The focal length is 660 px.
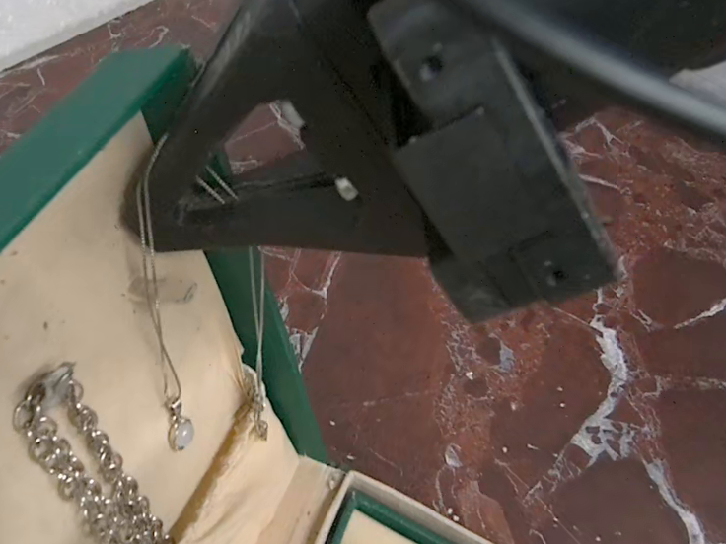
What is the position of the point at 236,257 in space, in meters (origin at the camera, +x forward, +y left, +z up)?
(0.206, 0.041, 0.004)

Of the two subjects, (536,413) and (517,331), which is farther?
(517,331)

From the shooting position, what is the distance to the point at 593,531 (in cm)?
34.2

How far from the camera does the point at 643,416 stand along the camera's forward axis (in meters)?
0.389

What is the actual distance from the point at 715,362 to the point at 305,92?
1.190 feet

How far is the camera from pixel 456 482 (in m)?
0.341

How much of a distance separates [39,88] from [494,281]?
0.447 metres

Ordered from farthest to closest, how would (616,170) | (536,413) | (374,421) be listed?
(616,170) > (536,413) > (374,421)

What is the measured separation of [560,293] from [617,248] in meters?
0.359

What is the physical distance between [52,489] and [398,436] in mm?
216

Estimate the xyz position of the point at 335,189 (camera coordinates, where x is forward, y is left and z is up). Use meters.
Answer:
(0.160, 0.008, 0.018)

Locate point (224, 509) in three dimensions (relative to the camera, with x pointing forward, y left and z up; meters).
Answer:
(0.218, 0.047, -0.074)

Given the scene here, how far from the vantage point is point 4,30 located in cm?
49.7

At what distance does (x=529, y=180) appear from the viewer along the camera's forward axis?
113 mm

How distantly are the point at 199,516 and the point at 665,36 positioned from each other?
17.0cm

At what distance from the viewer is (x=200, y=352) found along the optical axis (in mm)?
208

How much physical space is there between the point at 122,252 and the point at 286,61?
0.245 feet

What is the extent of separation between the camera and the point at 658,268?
463 mm

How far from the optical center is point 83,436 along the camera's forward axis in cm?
16.2

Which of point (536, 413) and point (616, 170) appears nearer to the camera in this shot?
point (536, 413)

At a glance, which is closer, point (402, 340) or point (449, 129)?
point (449, 129)

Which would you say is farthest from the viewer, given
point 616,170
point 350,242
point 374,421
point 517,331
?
point 616,170

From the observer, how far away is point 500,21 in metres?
0.099
